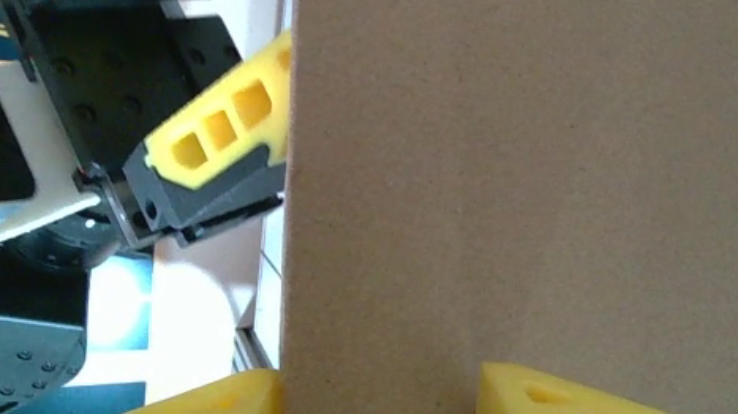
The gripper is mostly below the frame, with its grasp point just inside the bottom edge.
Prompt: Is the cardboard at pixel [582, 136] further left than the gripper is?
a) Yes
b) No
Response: b

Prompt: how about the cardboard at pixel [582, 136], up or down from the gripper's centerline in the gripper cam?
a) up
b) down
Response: a

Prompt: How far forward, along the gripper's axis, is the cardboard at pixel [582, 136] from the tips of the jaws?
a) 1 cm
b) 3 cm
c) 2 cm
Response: b

